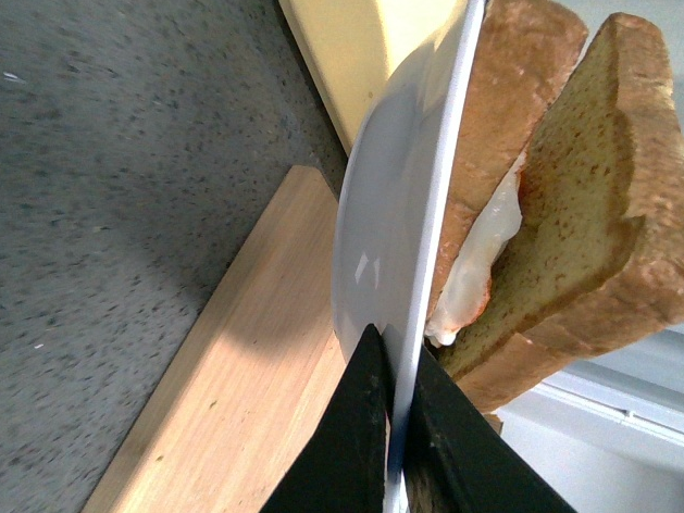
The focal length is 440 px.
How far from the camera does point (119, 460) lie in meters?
0.164

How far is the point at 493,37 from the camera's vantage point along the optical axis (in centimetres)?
8.6

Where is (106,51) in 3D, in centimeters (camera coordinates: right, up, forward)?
(-7.2, 6.3, 13.3)

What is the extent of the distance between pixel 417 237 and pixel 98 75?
11.7 cm

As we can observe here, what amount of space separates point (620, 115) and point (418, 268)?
6.5cm

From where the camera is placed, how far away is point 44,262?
0.424 ft

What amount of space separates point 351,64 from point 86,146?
147mm

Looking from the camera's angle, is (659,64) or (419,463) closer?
(419,463)

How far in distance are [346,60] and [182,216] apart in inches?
4.81

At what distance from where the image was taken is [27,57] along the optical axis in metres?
0.115

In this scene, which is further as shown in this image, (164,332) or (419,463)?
(164,332)

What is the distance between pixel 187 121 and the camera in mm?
164

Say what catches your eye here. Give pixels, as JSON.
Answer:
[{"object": "round white shallow plate", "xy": [376, 257]}]

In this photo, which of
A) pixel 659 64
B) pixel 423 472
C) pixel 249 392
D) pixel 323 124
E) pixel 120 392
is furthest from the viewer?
pixel 323 124

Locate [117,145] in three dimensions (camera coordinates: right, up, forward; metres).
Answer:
(-0.073, 0.036, 0.142)

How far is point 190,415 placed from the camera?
179 millimetres

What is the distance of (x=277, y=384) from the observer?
22.9 centimetres

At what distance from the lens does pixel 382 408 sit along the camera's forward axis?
0.073 m
